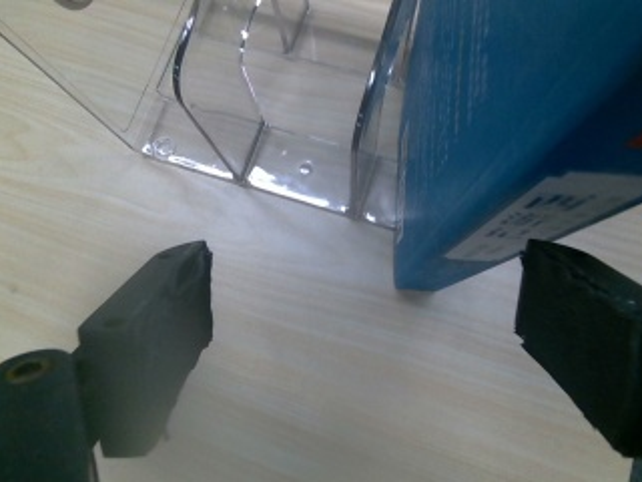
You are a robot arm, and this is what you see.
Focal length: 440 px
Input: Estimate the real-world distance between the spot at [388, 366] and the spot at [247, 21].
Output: Just about 0.261 meters.
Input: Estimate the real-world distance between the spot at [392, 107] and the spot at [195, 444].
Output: Just about 0.249 meters.
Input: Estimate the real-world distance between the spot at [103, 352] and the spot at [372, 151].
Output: Just about 0.243 meters.
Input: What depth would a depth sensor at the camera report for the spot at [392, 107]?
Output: About 0.294 meters.
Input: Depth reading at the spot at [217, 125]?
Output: The depth is 0.304 meters.
